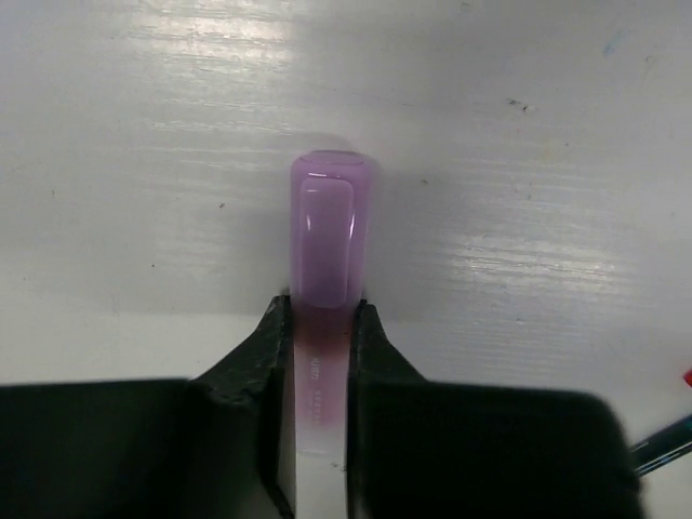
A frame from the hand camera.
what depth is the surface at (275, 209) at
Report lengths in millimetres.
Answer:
Approx. 135 millimetres.
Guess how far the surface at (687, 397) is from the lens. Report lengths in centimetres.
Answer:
Approx. 17.0 centimetres.
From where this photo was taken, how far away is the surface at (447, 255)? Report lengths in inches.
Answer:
Approx. 5.6 inches.
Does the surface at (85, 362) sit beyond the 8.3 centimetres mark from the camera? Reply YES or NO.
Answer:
YES.
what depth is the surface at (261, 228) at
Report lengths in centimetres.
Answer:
Approx. 13.8 centimetres.
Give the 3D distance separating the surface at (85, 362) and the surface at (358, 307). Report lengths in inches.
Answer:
Approx. 4.2 inches.
